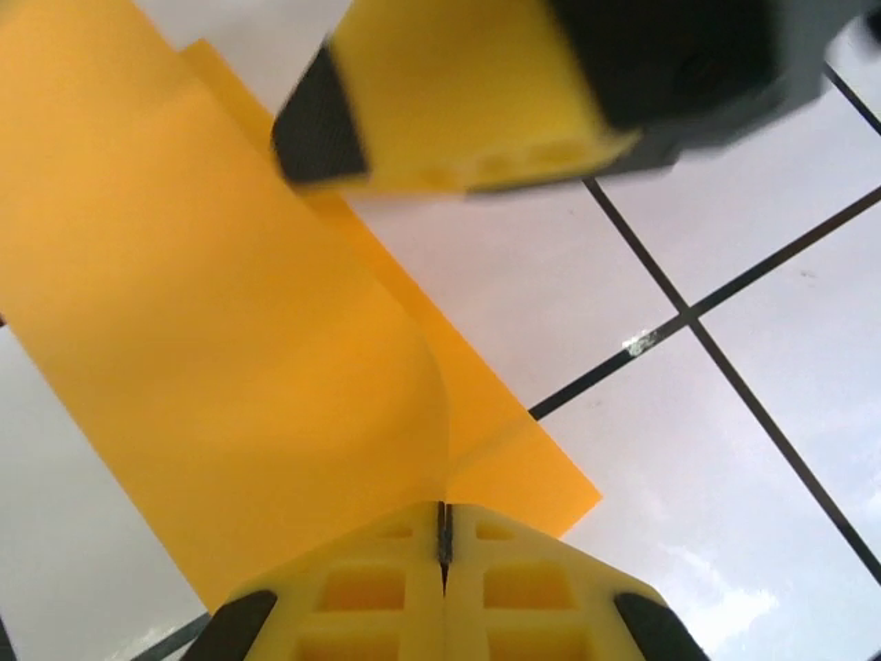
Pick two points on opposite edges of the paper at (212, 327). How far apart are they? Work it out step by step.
True size ≈ 9.6 cm
Edges: (86, 437), (348, 209)
Apparent size = √((348 − 86)² + (437 − 209)²) = 347 px
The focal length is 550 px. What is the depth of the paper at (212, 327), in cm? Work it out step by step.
Distance = focal length × true size ÷ apparent size = 550 × 9.6 ÷ 347 = 15.2 cm
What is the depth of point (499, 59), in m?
0.08
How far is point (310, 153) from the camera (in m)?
0.10
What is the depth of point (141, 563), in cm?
13.7
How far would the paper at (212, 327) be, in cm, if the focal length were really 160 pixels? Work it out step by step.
Distance = focal length × true size ÷ apparent size = 160 × 9.6 ÷ 347 = 4.4 cm
